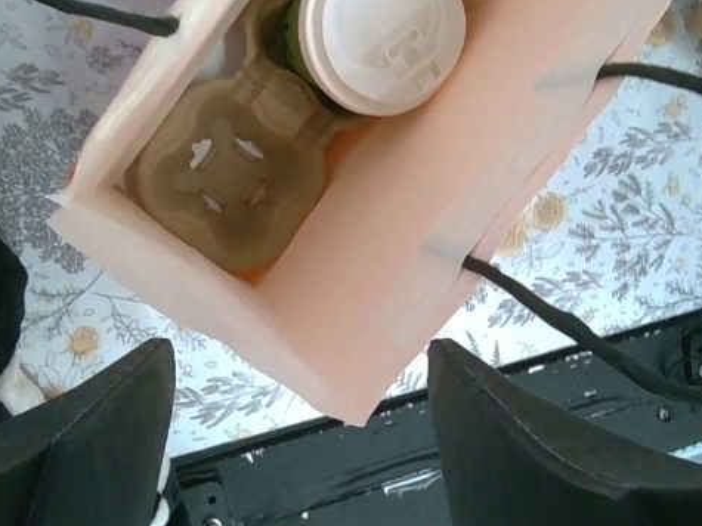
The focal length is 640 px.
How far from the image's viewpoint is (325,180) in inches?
16.25

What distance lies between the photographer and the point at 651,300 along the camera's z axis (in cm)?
55.9

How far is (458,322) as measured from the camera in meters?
0.51

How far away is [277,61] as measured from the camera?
1.312 ft

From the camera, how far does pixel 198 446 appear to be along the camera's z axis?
0.46m

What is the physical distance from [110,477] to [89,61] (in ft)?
1.20

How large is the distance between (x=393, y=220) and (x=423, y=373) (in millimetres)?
245

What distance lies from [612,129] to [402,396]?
272mm

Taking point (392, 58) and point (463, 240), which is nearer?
point (463, 240)

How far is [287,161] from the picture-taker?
40.8cm

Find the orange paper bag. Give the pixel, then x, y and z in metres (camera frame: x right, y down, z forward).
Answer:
(512, 93), at (0.066, -0.069, 0.264)

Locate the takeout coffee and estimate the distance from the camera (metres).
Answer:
(382,3), 0.321 metres

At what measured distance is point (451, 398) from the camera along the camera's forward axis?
0.13m

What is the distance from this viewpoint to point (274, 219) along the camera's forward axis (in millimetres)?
407

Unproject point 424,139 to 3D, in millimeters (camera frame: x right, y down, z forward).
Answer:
(36, -61, 316)

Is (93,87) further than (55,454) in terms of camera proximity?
Yes

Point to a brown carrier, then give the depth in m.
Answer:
(223,175), 0.407 m

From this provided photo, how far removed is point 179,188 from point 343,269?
0.16 metres

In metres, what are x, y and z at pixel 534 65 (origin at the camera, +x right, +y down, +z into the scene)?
(0.074, -0.080, 0.261)

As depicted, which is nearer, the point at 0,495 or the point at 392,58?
the point at 0,495
